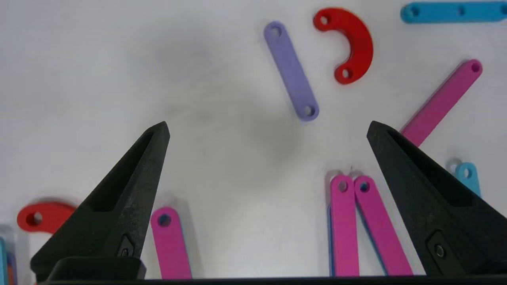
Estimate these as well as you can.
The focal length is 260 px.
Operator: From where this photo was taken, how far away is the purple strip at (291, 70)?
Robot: 21 centimetres
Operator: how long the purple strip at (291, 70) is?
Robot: 9 centimetres
